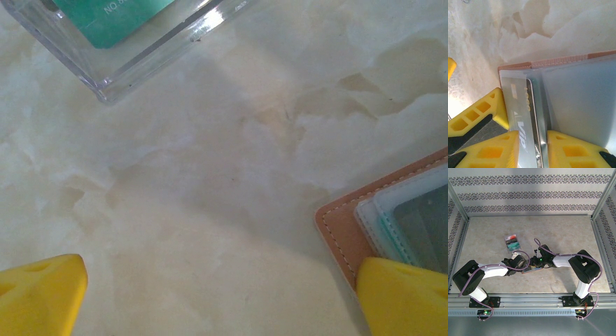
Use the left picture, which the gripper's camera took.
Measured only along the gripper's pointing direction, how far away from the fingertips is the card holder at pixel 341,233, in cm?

1.1 centimetres

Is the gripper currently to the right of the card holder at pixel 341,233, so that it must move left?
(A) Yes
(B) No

(B)

